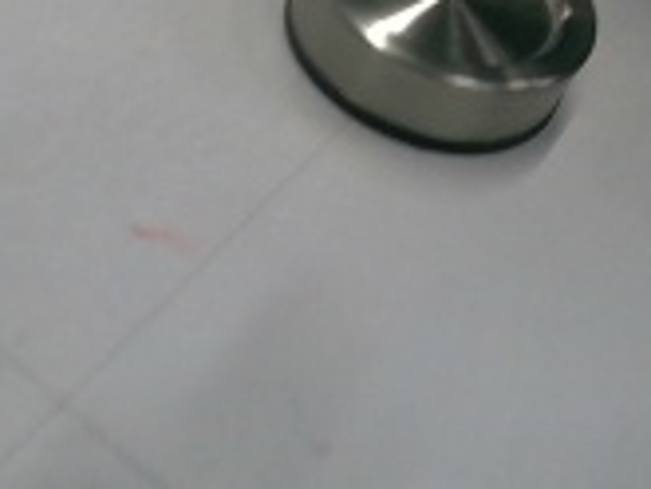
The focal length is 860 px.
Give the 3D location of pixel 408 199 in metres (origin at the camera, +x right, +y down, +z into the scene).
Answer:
(0.018, -0.010, 0.198)

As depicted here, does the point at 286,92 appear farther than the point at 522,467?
Yes

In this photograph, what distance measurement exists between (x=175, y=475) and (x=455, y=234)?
8.6cm

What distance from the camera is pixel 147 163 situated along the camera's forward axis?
0.181 meters

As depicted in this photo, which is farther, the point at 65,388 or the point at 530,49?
the point at 530,49

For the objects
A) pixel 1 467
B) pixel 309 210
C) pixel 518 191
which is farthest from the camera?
pixel 518 191

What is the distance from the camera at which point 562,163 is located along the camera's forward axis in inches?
8.67

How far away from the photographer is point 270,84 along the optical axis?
0.205 metres

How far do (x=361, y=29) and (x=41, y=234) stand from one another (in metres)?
0.084

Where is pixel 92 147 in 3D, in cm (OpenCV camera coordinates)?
(-4.9, -2.0, 17.9)

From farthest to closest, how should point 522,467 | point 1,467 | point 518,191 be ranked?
1. point 518,191
2. point 522,467
3. point 1,467

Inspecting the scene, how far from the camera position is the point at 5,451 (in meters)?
0.137

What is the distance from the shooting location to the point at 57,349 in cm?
15.1

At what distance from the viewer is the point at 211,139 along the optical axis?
0.625ft

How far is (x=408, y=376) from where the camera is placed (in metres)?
0.171

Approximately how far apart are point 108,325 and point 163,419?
0.021m

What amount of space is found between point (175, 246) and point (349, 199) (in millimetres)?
42

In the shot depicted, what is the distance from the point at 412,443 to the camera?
16.2 cm

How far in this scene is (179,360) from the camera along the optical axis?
0.157 metres

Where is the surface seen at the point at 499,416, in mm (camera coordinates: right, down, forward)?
(34, 34, 172)

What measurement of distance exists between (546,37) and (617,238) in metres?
0.050

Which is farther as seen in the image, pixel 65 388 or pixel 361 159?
pixel 361 159

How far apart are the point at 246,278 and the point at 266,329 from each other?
0.012 metres
